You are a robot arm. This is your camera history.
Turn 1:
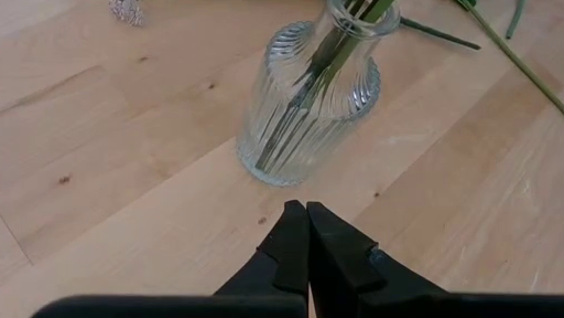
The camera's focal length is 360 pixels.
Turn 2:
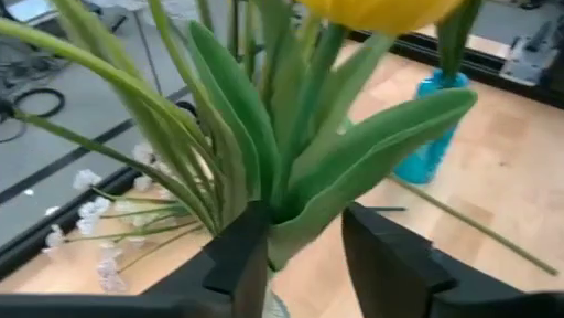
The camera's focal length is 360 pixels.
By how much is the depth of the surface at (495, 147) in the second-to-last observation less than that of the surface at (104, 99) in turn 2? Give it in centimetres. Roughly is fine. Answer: 173 centimeters
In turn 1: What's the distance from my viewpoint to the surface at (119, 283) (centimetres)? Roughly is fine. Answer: 19 centimeters
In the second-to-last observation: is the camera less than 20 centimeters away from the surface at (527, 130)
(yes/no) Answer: no
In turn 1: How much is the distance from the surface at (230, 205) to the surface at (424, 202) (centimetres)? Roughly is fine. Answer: 15 centimeters
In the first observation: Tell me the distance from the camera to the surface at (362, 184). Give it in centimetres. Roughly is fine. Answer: 26 centimeters
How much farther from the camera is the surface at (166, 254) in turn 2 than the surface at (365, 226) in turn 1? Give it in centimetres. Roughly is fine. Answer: 11 centimeters
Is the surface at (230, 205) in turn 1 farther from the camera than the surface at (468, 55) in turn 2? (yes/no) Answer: no
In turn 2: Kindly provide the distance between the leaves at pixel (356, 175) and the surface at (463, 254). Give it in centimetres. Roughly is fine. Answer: 34 centimeters
